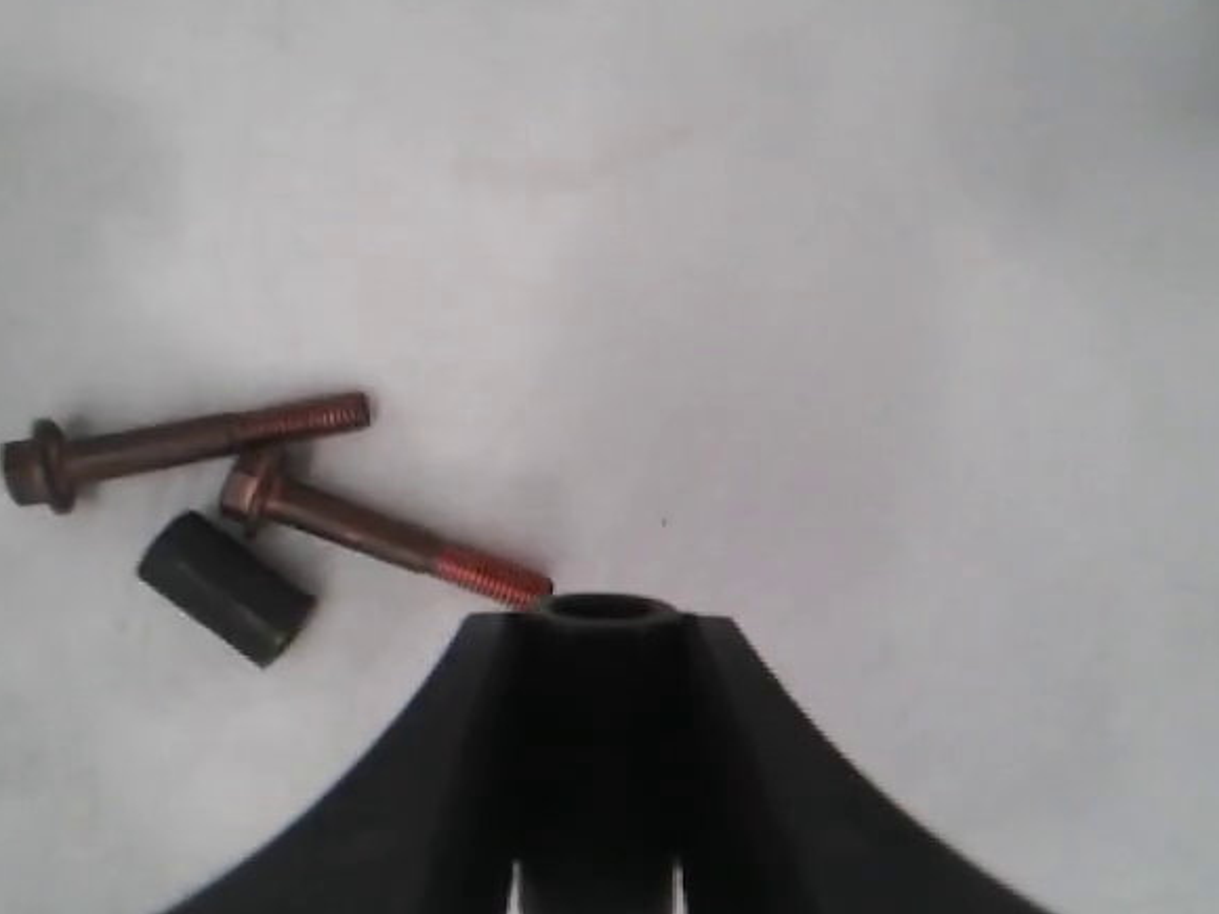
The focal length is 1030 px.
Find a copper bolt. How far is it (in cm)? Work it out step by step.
Pixel: (259, 496)
Endpoints: (229, 475), (503, 604)
Size in pixels = sqrt((503 - 229)^2 + (604 - 475)^2) = 303 px
Actual size ≈ 6.1 cm
Depth = focal length * actual size / size in pixels = 1030 * 6.1 / 303 = 20.7 cm
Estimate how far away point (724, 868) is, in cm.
8.8
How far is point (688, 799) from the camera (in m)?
0.104
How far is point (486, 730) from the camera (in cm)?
8.9
